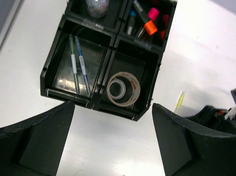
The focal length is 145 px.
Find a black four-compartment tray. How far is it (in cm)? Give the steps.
Position in the image: (67, 94)
Opposite edges: (55, 35), (160, 62)
Span in pixels = √((160 - 55)² + (62 - 35)²) = 108 px
Actual span ≈ 23.9 cm
Distance from the camera = focal length × actual span / span in pixels = 145 × 23.9 / 108 = 32.1 cm
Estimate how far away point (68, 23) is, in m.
0.314
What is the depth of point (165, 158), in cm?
10.7
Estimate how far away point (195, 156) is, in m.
0.066
